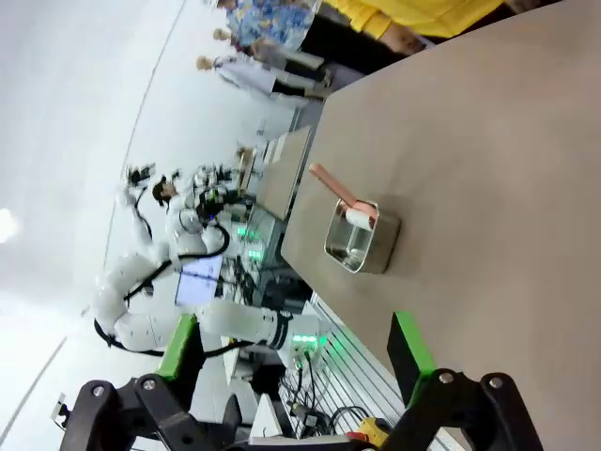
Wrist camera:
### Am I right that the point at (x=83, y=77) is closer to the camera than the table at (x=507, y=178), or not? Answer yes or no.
no

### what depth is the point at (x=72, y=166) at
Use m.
Estimated at 4.068m.

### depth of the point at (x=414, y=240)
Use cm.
It's 53.3cm away.

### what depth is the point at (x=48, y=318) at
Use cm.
The point at (x=48, y=318) sits about 385.9cm away.

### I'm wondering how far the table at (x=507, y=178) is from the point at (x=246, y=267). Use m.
Roughly 2.031m.

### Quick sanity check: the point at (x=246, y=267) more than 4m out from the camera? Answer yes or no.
no

